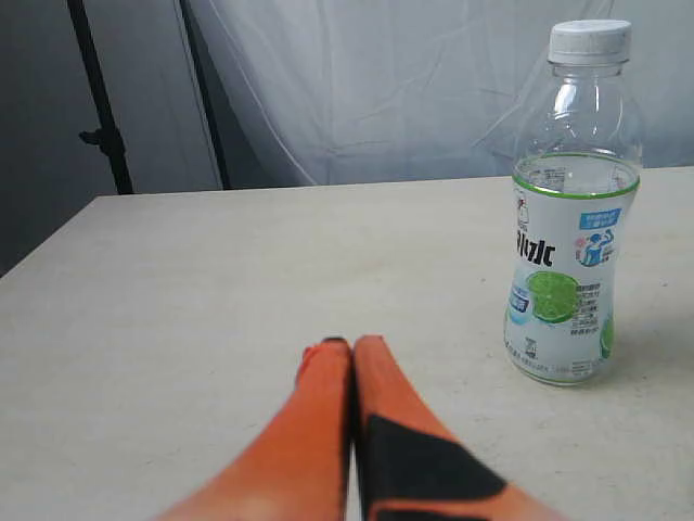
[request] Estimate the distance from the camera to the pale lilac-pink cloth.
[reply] Can't see any pale lilac-pink cloth.
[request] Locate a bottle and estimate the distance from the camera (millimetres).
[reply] (569, 217), 312 mm
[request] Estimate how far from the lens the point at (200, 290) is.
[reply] 524 mm.
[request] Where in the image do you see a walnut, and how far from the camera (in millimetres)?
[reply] Walnut not visible.
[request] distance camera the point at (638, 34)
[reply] 700 mm.
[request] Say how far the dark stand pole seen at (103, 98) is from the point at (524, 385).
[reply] 699 mm.
